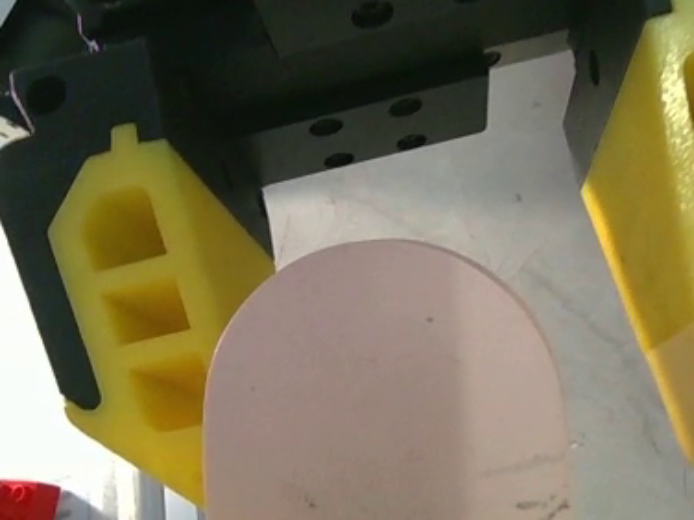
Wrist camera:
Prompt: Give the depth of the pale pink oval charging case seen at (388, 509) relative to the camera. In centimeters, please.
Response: 7.4

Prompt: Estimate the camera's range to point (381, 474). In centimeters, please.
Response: 7.5

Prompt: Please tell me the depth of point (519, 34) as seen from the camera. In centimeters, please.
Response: 12.8

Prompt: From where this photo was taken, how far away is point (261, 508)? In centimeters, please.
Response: 7.7

